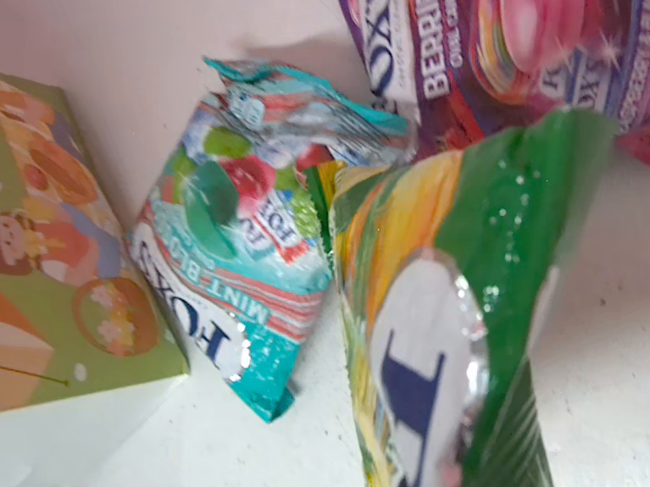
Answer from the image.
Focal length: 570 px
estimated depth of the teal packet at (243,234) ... 0.252 meters
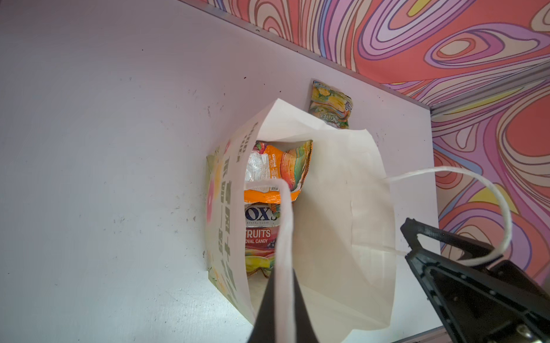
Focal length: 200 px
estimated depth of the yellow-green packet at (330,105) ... 0.494 meters
